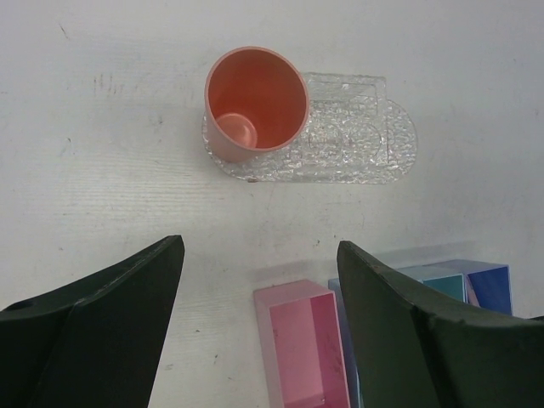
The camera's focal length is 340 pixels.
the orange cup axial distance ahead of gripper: 0.229 m
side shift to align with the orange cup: Left 0.011 m
